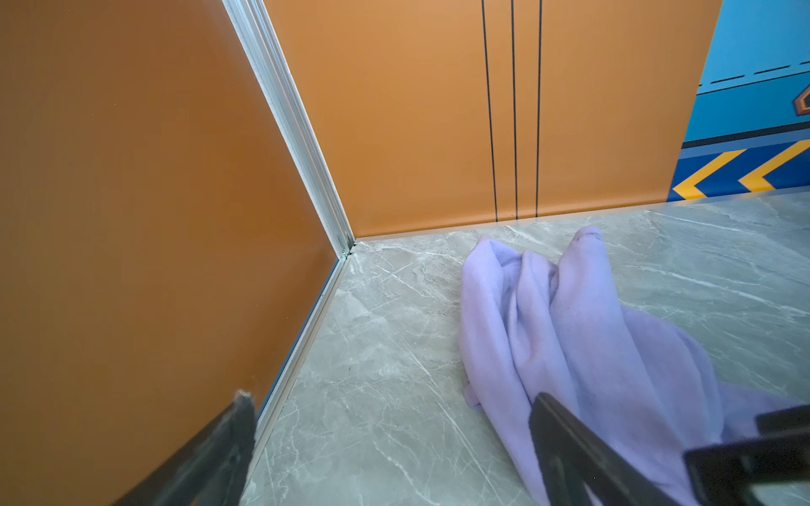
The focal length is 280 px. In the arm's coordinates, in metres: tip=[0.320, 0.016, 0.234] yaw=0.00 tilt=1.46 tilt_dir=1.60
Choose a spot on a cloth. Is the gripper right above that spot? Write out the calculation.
Cloth: pixel (549, 336)
Where the gripper would land: below the picture
Gap right in the picture ≈ 0.110 m
Gap up in the picture ≈ 0.117 m
Picture right, in the arm's axes = (cos(yaw), sin(yaw)) = (cos(0.00), sin(0.00)) = (1.000, 0.000)
Picture up, in the arm's axes = (-sin(yaw), cos(yaw)) = (0.000, 1.000)
Move = gap right × picture right + gap up × picture up = 0.110 × (1.000, 0.000) + 0.117 × (0.000, 1.000) = (0.110, 0.117) m
Target = tip + move = (0.320, 0.016) + (0.110, 0.117) = (0.430, 0.133) m
Distance to move = √(0.110² + 0.117²) = 0.161 m
Lined up (within 0.02 m)? 0.161 ≥ 0.02, so no
